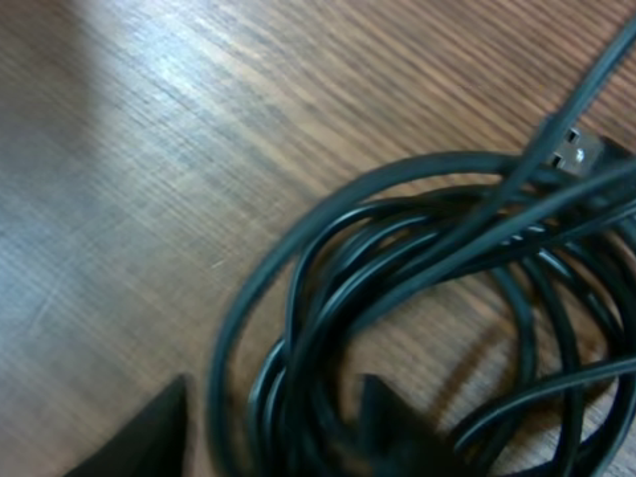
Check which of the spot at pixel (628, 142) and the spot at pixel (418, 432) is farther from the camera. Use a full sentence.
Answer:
Comparing the spot at pixel (628, 142) with the spot at pixel (418, 432), the object at greater depth is the spot at pixel (628, 142).
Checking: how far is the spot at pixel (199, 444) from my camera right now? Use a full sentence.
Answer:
Along the camera's viewing axis, the spot at pixel (199, 444) is 4.2 in out.
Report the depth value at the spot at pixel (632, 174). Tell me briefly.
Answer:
The spot at pixel (632, 174) sits 3.8 in from the camera.
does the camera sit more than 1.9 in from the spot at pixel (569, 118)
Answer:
Yes
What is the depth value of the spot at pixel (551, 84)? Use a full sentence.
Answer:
The estimated depth of the spot at pixel (551, 84) from the camera is 4.2 in.
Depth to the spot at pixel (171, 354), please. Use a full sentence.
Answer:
The z-distance from the camera to the spot at pixel (171, 354) is 4.2 in.
